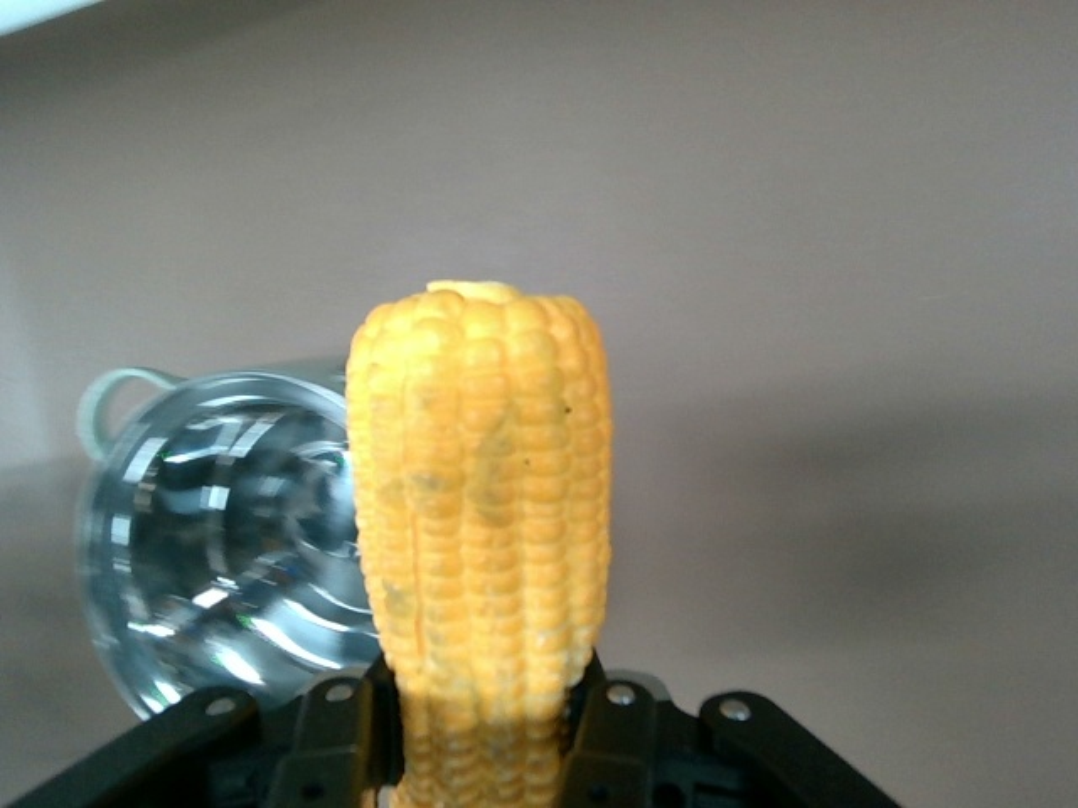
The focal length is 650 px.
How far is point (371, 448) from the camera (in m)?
0.108
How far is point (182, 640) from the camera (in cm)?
40.6
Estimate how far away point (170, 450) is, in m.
0.378
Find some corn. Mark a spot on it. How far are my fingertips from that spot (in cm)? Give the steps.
Where the fingertips would meet: pixel (500, 643), depth ≈ 16.4 cm
Corn: pixel (477, 379), depth ≈ 10.2 cm
Ahead = object depth - fingertip depth = 10.2 - 16.4 = -6.2 cm
Right of the fingertips ≈ 0.1 cm
Down from the fingertips ≈ -6.4 cm
Distance = √(ahead² + right² + down²) = √((-6.2)² + 0.1² + (-6.4)²) = 8.9 cm
